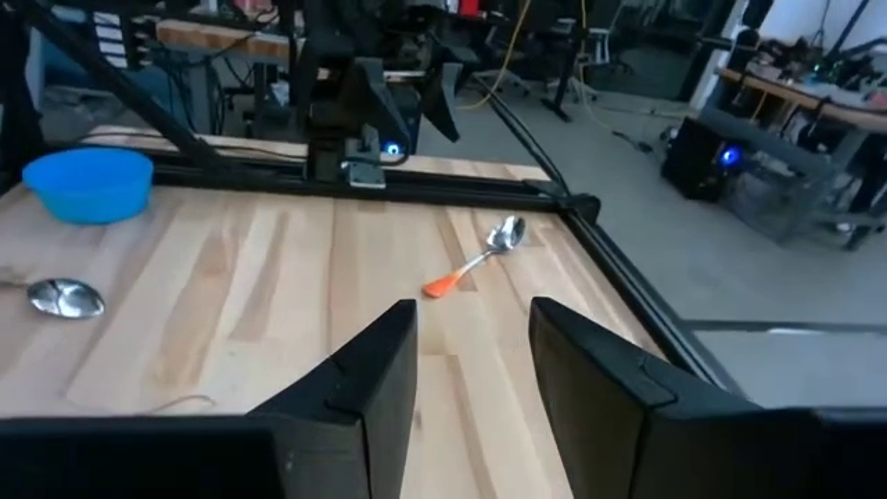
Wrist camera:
how far ahead of the gripper tips is the silver spoon at (65, 298) along its axis
(in cm) Just the number.
Answer:
26
Determine the left-right offset of the silver spoon at (65, 298) from the fingertips. (in cm) Just the number. Count right as positive.
Answer:
-34
